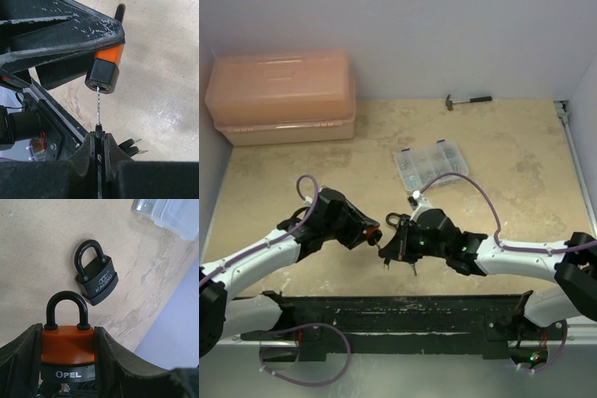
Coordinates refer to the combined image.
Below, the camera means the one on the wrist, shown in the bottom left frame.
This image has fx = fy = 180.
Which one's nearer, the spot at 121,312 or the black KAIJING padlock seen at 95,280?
The black KAIJING padlock seen at 95,280
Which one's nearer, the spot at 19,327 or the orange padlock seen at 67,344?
The orange padlock seen at 67,344
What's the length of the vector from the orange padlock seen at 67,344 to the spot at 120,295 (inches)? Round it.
10 in
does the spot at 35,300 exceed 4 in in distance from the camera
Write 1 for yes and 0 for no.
1
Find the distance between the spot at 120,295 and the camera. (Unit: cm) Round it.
36 cm
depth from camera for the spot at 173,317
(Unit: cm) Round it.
74 cm
